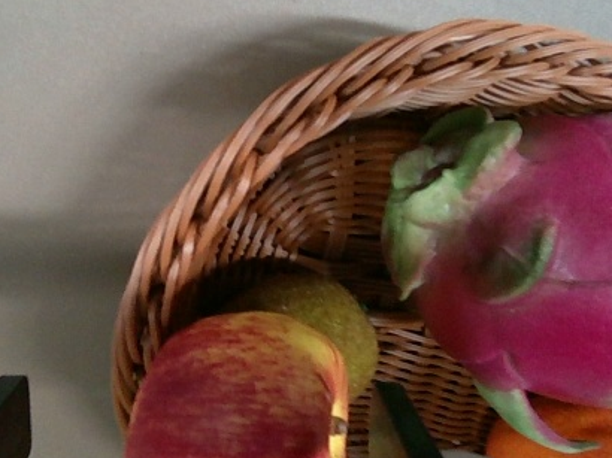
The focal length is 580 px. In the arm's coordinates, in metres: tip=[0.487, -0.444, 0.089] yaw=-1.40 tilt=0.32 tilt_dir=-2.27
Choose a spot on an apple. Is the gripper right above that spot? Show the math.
Apple: at (233, 445)
Spot straight below the gripper: (201, 414)
Gap right in the image: about 0.004 m
Gap up in the image: about 0.007 m (measured in the arm's xy plane; from this camera angle, the point appears below the landing spot)
Image right, in the arm's axes = (cos(yaw), sin(yaw)) = (cos(-1.40), sin(-1.40)) = (0.170, -0.985)
Image up, in the arm's axes = (-sin(yaw), cos(yaw)) = (0.985, 0.170)
Move = gap right * image right + gap up * image up = 0.004 * (0.170, -0.985) + 0.007 * (0.985, 0.170) = (0.008, -0.003) m
Goal = tip + move = (0.487, -0.444) + (0.008, -0.003) = (0.495, -0.447) m
Length of the move = sqrt(0.008^2 + (-0.003)^2) = 0.009 m
Lined up (within 0.02 m)? 0.009 < 0.02, so yes
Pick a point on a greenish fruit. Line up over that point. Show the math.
Greenish fruit: at (330, 309)
Spot straight below the gripper: (201, 414)
Gap right in the image: about 0.053 m
Gap up in the image: about 0.004 m
Image right, in the arm's axes = (cos(yaw), sin(yaw)) = (cos(-1.40), sin(-1.40)) = (0.170, -0.985)
Image up, in the arm's axes = (-sin(yaw), cos(yaw)) = (0.985, 0.170)
Move = gap right * image right + gap up * image up = 0.053 * (0.170, -0.985) + 0.004 * (0.985, 0.170) = (0.013, -0.052) m
Goal = tip + move = (0.487, -0.444) + (0.013, -0.052) = (0.500, -0.496) m
Length of the move = sqrt(0.013^2 + (-0.052)^2) = 0.054 m
Already lined up (within 0.02 m)? 0.054 >= 0.02, so no
